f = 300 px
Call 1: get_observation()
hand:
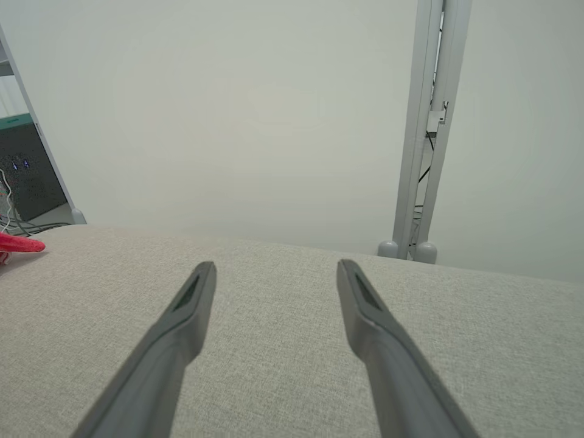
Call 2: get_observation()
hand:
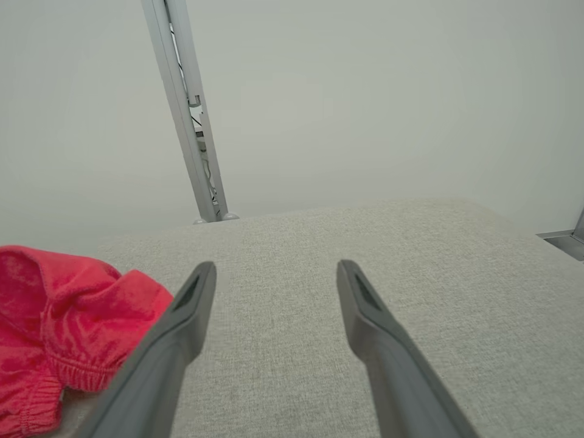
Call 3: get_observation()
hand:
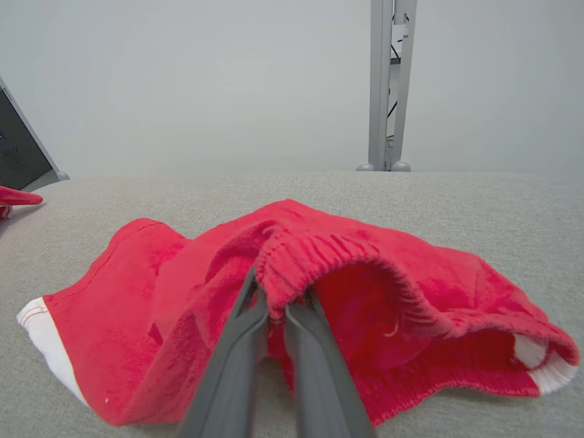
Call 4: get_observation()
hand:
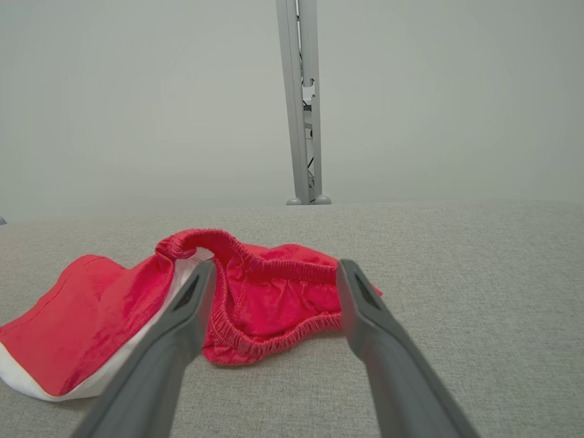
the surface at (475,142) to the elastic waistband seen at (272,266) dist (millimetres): 615
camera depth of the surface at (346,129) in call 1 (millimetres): 568
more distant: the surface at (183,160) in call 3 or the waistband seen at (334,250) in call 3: surface at (183,160) in call 3
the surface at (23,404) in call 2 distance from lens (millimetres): 146
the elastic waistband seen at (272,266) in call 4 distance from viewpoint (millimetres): 237
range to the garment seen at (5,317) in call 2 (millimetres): 170
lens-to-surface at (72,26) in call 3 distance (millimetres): 645
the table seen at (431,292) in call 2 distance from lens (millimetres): 251
